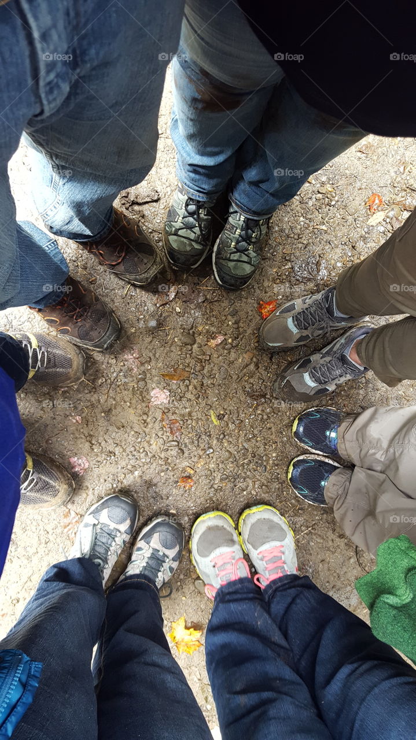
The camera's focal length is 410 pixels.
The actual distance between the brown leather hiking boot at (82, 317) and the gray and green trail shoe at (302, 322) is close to fifty-three centimetres.
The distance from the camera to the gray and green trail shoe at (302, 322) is one hundred centimetres.
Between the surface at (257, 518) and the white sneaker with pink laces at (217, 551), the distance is thirteen centimetres.
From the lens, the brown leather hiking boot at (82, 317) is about ninety-seven centimetres away.
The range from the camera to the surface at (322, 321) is one hundred centimetres.
